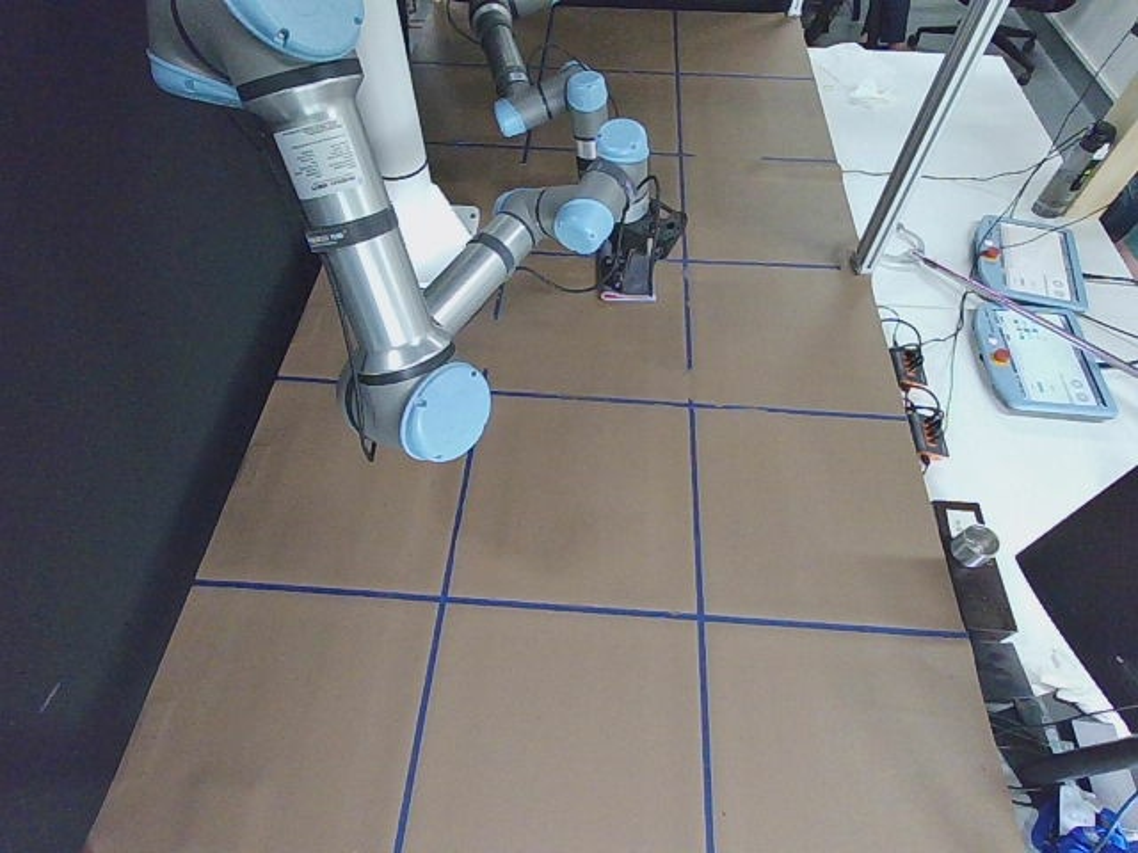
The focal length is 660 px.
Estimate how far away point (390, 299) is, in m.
0.688
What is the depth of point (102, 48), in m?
0.842
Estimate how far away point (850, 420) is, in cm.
121.7
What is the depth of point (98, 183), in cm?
86.5
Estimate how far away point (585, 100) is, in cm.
127.6
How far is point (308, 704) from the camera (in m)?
0.935
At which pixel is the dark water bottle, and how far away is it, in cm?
(1094, 144), 157.2 cm
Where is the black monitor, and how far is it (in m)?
(1083, 569), 0.884 m
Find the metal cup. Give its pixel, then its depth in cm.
(971, 546), 107.8 cm
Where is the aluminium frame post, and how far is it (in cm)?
(921, 150), 118.6 cm
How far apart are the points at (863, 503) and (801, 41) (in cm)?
162.8
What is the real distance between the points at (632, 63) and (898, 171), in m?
1.031
